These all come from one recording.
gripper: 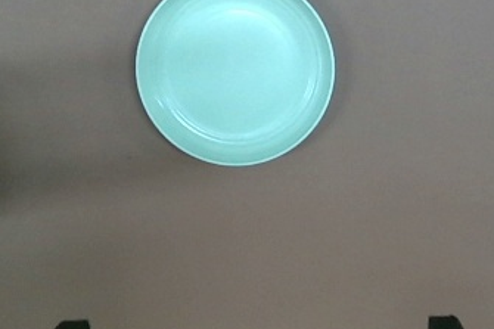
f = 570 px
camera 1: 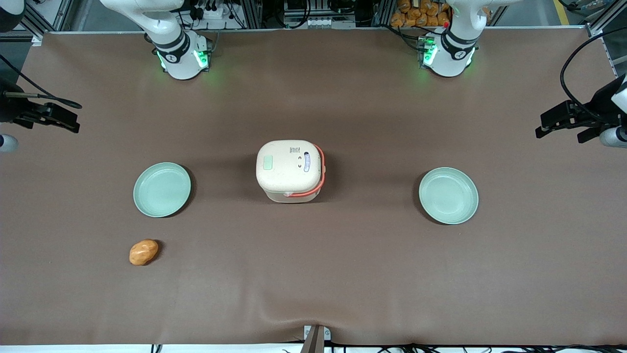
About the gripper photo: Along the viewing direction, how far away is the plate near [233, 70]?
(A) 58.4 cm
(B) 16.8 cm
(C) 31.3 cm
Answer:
A
